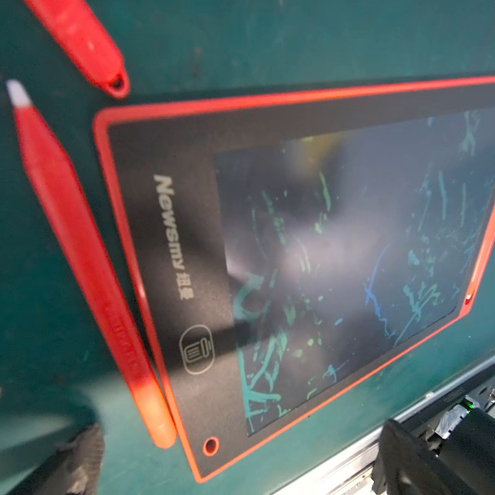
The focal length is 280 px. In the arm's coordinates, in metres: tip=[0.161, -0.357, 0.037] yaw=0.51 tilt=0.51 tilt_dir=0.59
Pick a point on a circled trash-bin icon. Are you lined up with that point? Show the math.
Circled trash-bin icon: pixel (197, 350)
Where the gripper would land: (216, 384)
Gap right in the picture ~ -0.007 m
Gap up in the picture ~ 0.019 m
Picture right, in the arm's axes = (cos(yaw), sin(yaw)) = (cos(0.51), sin(0.51)) = (0.873, 0.488)
Picture up, in the arm's axes = (-sin(yaw), cos(yaw)) = (-0.488, 0.873)
Move = gap right * picture right + gap up * picture up = -0.007 * (0.873, 0.488) + 0.019 * (-0.488, 0.873) = (-0.015, 0.013) m
Target = tip + move = (0.161, -0.357) + (-0.015, 0.013) = (0.146, -0.344) m
Length of the move = sqrt((-0.015)**2 + 0.013**2) = 0.01985 m
Lined up (within 0.02 m)? 0.01985 < 0.02, so yes
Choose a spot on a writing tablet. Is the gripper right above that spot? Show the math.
Writing tablet: pixel (321, 266)
Where the gripper would land: (216, 384)
Gap right in the picture ~ 0.051 m
Gap up in the picture ~ 0.037 m
Picture right, in the arm's axes = (cos(yaw), sin(yaw)) = (cos(0.51), sin(0.51)) = (0.873, 0.488)
Picture up, in the arm's axes = (-sin(yaw), cos(yaw)) = (-0.488, 0.873)
Move = gap right * picture right + gap up * picture up = 0.051 * (0.873, 0.488) + 0.037 * (-0.488, 0.873) = (0.026, 0.057) m
Target = tip + move = (0.161, -0.357) + (0.026, 0.057) = (0.187, -0.300) m
Length of the move = sqrt(0.026**2 + 0.057**2) = 0.063 m
Lined up (within 0.02 m)? 0.063 >= 0.02, so no
